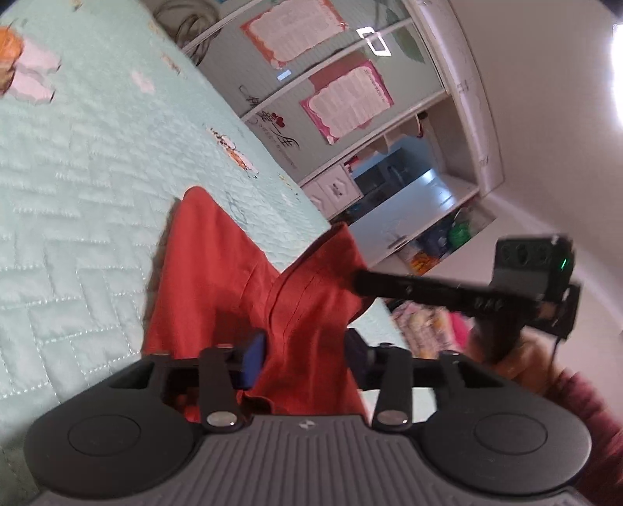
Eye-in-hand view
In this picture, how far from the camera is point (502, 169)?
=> Around 2.54 meters.
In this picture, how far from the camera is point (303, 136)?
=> Around 2.01 meters.
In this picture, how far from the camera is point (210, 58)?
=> Around 1.51 meters.
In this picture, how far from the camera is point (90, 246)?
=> Around 0.11 meters.
